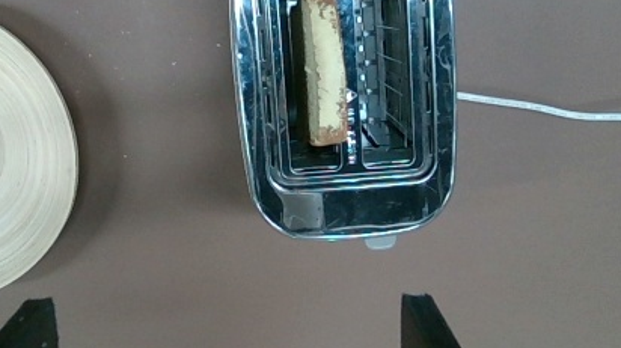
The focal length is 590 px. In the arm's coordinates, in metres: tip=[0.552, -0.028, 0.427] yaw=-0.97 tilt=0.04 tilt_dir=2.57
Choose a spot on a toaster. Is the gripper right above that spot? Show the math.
Toaster: at (256, 94)
Where the gripper would land: (263, 131)
Offset right in the picture ≈ -0.005 m
Offset up in the picture ≈ 0.026 m
Picture right, in the arm's axes = (cos(yaw), sin(yaw)) = (cos(-0.97), sin(-0.97)) = (0.565, -0.825)
Picture up, in the arm's axes = (-sin(yaw), cos(yaw)) = (0.825, 0.565)
Move = offset right · picture right + offset up · picture up = -0.005 · (0.565, -0.825) + 0.026 · (0.825, 0.565) = (0.019, 0.019) m
Target = tip + move = (0.552, -0.028) + (0.019, 0.019) = (0.571, -0.009) m
Distance to move = √(0.019² + 0.019²) = 0.027 m
Lined up (within 0.02 m)? 0.027 ≥ 0.02, so no
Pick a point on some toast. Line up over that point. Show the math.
Toast: at (323, 68)
Where the gripper would land: (263, 131)
Offset right in the picture ≈ 0.039 m
Offset up in the picture ≈ 0.047 m
Picture right, in the arm's axes = (cos(yaw), sin(yaw)) = (cos(-0.97), sin(-0.97)) = (0.565, -0.825)
Picture up, in the arm's axes = (-sin(yaw), cos(yaw)) = (0.825, 0.565)
Move = offset right · picture right + offset up · picture up = 0.039 · (0.565, -0.825) + 0.047 · (0.825, 0.565) = (0.061, -0.006) m
Target = tip + move = (0.552, -0.028) + (0.061, -0.006) = (0.613, -0.034) m
Distance to move = √(0.061² + (-0.006)²) = 0.061 m
Lined up before the move (within 0.02 m)? 0.061 ≥ 0.02, so no
